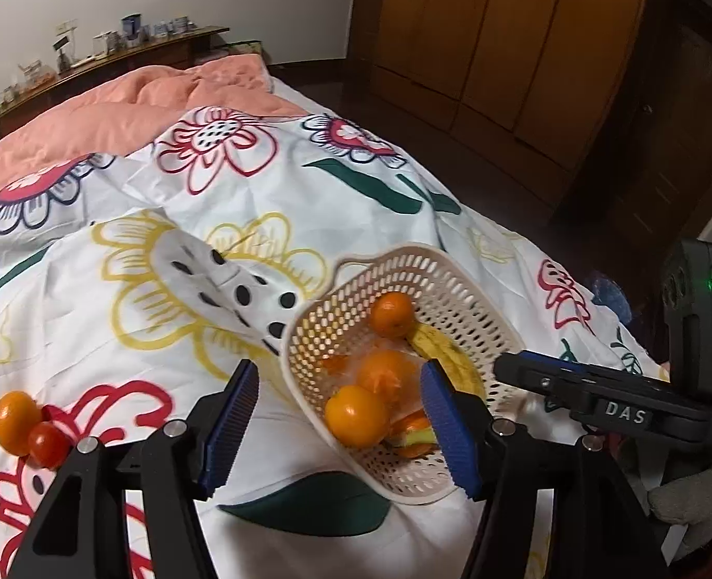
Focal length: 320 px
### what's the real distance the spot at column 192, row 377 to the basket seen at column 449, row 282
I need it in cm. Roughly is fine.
21 centimeters

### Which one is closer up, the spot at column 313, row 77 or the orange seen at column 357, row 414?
the orange seen at column 357, row 414

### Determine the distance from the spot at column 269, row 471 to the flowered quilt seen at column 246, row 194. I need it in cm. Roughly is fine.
31 centimeters

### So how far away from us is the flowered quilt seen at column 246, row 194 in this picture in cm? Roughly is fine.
35 centimeters

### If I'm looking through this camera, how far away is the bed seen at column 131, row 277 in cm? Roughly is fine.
18 centimeters

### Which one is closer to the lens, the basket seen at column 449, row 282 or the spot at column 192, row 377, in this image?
the spot at column 192, row 377

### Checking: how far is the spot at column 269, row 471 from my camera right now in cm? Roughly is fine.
13 centimeters

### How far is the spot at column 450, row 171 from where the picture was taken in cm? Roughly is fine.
180 centimeters

